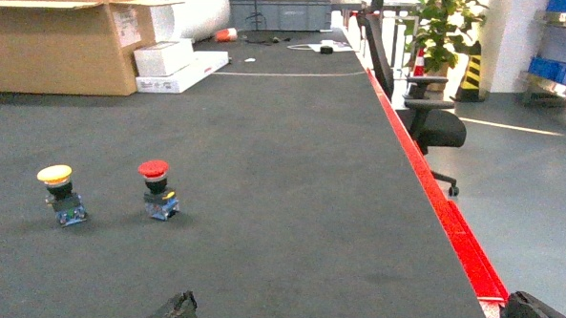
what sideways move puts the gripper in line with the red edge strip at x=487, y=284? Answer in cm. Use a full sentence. The left/right gap between the gripper fingers and the red edge strip at x=487, y=284 measures 19.0 centimetres to the right.
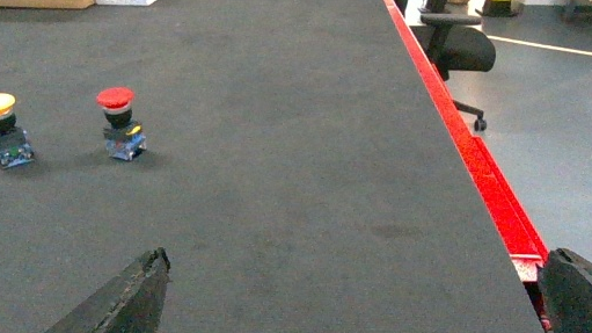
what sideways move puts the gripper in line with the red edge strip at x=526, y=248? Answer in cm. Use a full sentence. The left/right gap between the gripper fingers and the red edge strip at x=526, y=248 measures 18.8 centimetres to the right.
